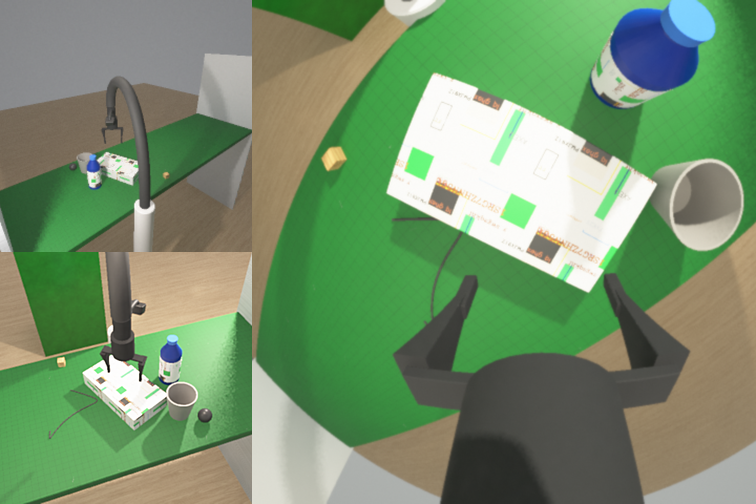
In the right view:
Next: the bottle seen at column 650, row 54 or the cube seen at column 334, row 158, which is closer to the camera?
The bottle
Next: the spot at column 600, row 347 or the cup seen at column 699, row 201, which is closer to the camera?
The cup seen at column 699, row 201
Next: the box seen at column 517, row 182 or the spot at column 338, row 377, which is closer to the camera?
The box seen at column 517, row 182
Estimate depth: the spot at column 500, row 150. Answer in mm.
238 mm
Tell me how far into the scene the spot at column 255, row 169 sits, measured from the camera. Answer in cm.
133.7 cm
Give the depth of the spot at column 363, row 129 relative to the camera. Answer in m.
0.300 m
